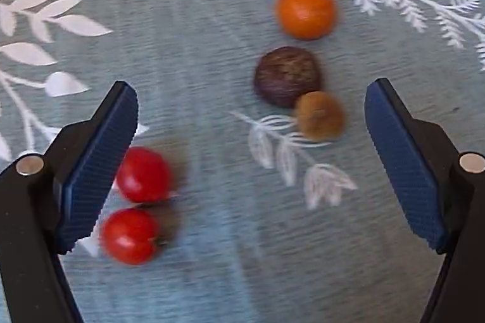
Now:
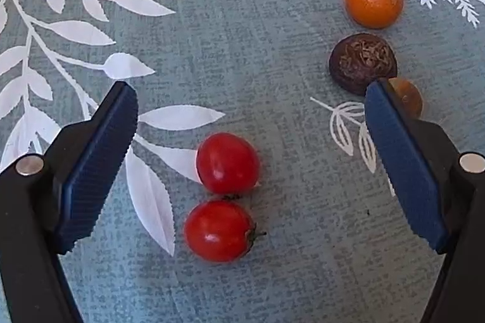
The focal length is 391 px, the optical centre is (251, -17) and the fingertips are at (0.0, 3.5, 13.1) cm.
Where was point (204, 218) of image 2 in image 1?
[118, 225]
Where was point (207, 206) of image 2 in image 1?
[122, 214]
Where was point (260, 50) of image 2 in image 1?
[188, 66]
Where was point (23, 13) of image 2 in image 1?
out of view
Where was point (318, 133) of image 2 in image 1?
[237, 147]
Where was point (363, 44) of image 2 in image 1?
[285, 57]
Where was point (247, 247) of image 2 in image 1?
[157, 252]
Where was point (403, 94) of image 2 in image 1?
[318, 108]
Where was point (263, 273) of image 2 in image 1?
[175, 277]
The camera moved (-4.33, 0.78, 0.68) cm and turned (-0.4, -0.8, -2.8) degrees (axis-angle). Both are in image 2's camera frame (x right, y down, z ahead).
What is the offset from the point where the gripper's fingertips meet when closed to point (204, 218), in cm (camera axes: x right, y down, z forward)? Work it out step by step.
Same point in image 1: (118, 225)
Lens distortion: too large to triangulate
Estimated depth ≈ 13.0 cm
Right of the camera ≈ -1.8 cm
Down from the camera ≈ 9.0 cm
Offset = (right, down, depth) - fingertips = (-1.8, 9.0, 13.0) - (0.0, 3.5, 13.1) = (-1.8, 5.5, -0.1) cm
Would the fingertips close on that exact spot? no
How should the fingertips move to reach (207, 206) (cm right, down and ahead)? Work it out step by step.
Same point in image 1: (122, 214)
Lens distortion: too large to triangulate
Estimated depth ≈ 13.7 cm
Right of the camera ≈ -1.7 cm
Down from the camera ≈ 8.9 cm
Offset = (right, down, depth) - fingertips = (-1.7, 8.9, 13.7) - (0.0, 3.5, 13.1) = (-1.7, 5.4, 0.6) cm
Would the fingertips close on that exact spot? no
